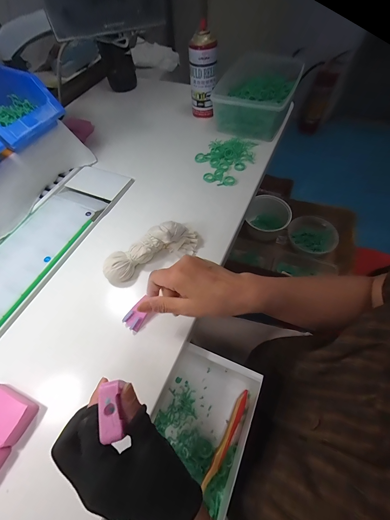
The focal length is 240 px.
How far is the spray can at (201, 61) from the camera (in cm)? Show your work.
Opposite edges: (203, 17), (203, 117)
Real size ≈ 24.2 cm
Apparent size = 117 - 17 = 100 px
Depth = focal length * real size / apparent size = 240 * 24.2 / 100 = 58.1 cm
